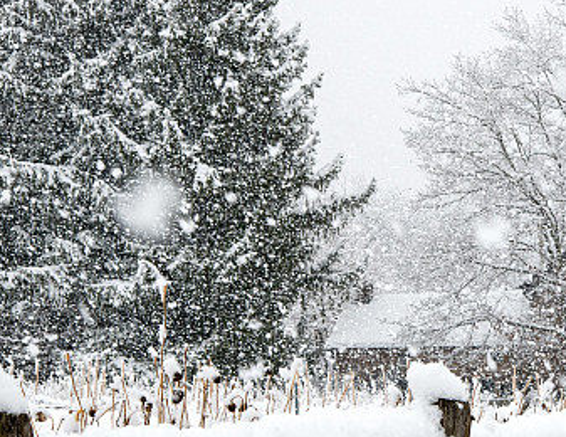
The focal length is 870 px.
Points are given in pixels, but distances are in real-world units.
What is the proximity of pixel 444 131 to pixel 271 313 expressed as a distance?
6891mm

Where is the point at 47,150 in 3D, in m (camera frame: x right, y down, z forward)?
(-6.43, -1.86, 25.55)

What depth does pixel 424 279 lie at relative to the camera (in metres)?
23.5

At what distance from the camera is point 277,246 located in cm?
2091

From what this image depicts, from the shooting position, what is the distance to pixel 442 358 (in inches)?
955

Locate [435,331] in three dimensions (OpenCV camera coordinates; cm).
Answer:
(400, 298, 2231)

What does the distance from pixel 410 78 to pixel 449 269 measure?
533 centimetres

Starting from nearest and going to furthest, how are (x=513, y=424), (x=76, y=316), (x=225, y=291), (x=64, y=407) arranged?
(x=513, y=424) → (x=64, y=407) → (x=225, y=291) → (x=76, y=316)

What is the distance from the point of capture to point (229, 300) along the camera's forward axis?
66.4ft

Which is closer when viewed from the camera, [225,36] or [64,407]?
[64,407]

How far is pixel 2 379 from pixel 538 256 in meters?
21.5

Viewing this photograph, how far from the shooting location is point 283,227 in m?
21.0

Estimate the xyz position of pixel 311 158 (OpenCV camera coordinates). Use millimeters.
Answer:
(799, -1589, 23470)

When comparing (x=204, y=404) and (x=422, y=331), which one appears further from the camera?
(x=422, y=331)

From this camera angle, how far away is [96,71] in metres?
25.0

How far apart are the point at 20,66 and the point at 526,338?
51.9 ft

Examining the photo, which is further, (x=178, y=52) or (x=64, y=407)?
(x=178, y=52)

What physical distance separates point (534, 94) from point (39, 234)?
14.0 meters

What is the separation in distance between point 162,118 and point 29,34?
637cm

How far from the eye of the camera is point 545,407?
6.08m

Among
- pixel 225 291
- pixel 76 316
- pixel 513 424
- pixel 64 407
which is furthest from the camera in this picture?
pixel 76 316

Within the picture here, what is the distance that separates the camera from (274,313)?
66.9 feet

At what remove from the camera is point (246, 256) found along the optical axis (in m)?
20.2
